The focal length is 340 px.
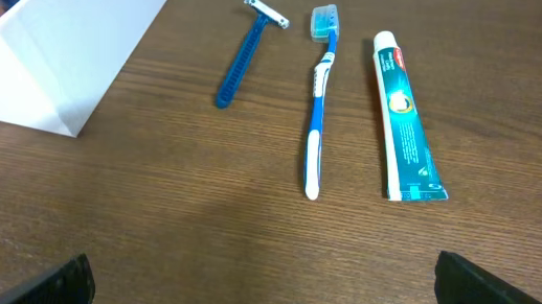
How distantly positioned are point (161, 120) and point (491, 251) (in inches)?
8.95

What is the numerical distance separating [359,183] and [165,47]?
0.197 metres

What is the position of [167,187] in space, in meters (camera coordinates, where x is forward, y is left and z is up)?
(0.216, 0.067, -0.023)

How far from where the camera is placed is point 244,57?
0.276 m

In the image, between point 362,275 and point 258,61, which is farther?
point 258,61

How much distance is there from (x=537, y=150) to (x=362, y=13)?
0.185 metres

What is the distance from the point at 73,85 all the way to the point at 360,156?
198mm

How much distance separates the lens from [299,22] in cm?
31.5

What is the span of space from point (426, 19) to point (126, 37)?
27.2 centimetres

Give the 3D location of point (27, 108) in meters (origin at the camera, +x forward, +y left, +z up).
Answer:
(0.212, 0.158, 0.029)

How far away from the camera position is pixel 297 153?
0.234 m

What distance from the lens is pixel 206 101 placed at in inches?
10.11

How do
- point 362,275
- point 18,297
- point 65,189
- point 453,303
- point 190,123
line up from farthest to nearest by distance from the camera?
point 190,123, point 65,189, point 362,275, point 453,303, point 18,297

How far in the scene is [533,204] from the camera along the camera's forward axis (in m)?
0.220

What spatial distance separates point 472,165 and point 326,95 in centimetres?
11.1

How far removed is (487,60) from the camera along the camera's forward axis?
0.968ft

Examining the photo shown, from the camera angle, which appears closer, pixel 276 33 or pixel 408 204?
pixel 408 204

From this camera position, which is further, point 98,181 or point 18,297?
point 98,181

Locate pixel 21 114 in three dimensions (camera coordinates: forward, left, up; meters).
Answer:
(0.222, 0.170, 0.026)

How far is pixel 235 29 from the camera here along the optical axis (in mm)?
306

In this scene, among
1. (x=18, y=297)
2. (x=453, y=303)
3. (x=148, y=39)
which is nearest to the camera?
(x=18, y=297)

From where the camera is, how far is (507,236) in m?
0.207

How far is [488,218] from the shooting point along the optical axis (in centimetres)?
21.3
